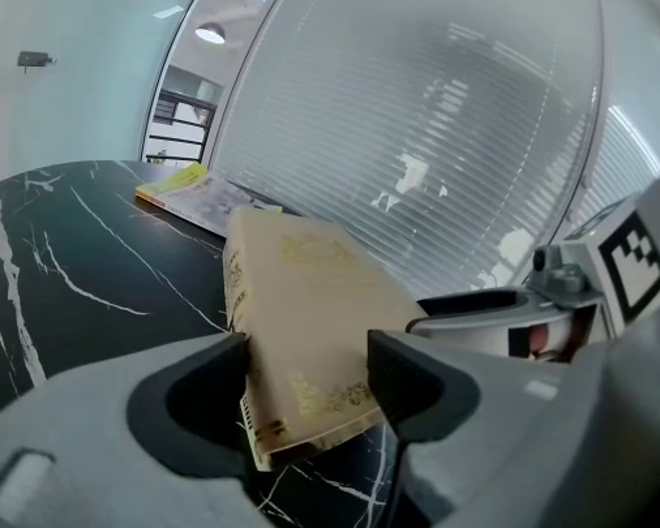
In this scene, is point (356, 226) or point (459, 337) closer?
point (459, 337)

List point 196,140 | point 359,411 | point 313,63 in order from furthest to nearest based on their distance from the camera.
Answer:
point 196,140
point 313,63
point 359,411

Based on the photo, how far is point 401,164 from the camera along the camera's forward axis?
446mm

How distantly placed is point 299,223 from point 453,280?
18.80 inches

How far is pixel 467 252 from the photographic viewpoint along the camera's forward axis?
45.4 centimetres

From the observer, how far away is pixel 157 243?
0.704ft

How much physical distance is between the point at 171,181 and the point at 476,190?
0.700 metres

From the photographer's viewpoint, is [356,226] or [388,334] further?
[356,226]

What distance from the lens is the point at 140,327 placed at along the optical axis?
0.442 feet

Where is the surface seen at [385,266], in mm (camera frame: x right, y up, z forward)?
(154, -9, 545)

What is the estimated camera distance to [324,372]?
0.317ft

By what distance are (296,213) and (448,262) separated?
1.433 ft

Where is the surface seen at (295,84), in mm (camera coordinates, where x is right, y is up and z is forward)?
(-96, 546, 450)

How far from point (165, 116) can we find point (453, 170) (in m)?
2.020

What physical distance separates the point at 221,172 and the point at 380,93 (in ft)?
2.042

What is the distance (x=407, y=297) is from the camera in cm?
16.3

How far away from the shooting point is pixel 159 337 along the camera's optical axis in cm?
14.2

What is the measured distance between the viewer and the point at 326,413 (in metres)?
0.080

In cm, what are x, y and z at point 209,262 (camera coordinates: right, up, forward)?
(-16.5, -0.1, 24.2)

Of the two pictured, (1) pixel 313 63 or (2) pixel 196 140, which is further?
(2) pixel 196 140

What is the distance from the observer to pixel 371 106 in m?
0.416

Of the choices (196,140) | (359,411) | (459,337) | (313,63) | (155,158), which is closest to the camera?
(359,411)

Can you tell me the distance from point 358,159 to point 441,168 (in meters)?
0.213
